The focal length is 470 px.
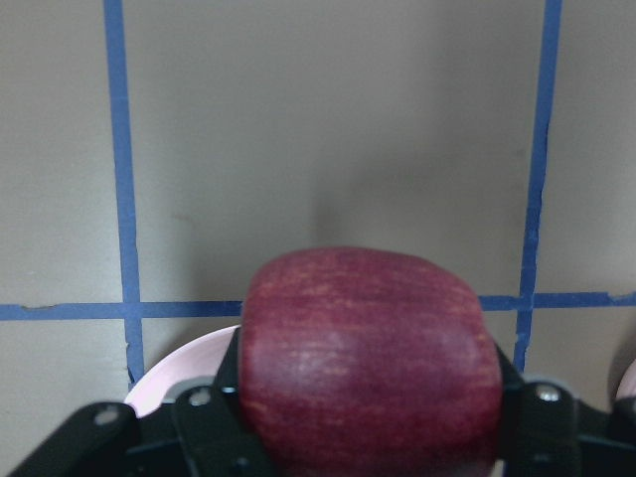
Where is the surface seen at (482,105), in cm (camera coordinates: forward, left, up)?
(26.9, -9.1, 7.6)

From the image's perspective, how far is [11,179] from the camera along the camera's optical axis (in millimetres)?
257

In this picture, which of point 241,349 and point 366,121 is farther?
point 366,121

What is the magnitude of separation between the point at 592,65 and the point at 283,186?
193 mm

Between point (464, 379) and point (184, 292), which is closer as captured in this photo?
point (464, 379)

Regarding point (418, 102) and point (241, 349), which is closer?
point (241, 349)

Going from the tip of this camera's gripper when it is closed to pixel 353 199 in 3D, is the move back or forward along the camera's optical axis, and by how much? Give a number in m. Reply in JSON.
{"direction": "forward", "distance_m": 0.114}

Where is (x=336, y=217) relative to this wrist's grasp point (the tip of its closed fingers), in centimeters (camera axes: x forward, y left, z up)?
(11.6, 0.5, 5.0)

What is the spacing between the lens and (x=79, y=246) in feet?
0.875

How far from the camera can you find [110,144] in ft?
0.847

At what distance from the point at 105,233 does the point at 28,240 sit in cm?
4.4

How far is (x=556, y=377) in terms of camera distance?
0.999 feet

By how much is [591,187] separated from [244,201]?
21.0 cm

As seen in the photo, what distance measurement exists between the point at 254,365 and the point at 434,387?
4.5 cm

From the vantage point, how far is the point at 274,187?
26.9cm

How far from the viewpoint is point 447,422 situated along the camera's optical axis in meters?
0.113

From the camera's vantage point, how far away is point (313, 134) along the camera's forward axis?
0.871 ft

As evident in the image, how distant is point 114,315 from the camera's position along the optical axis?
10.83 inches

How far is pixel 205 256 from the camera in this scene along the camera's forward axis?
27.3 cm

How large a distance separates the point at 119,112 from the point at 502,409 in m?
0.238

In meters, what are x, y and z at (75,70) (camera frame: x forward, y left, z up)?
(0.250, 0.135, 0.090)

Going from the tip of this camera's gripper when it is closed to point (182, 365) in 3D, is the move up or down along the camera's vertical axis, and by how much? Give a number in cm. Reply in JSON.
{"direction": "down", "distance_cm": 3.4}

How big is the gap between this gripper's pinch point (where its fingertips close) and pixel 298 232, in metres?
0.126

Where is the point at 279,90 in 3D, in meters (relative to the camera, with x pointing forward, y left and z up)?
(0.260, 0.026, 0.082)

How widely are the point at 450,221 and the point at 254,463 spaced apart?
0.225 m

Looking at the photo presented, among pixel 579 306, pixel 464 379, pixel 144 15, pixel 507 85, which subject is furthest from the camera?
pixel 579 306

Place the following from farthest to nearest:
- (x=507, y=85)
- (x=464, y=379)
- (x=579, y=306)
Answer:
(x=579, y=306) > (x=507, y=85) > (x=464, y=379)
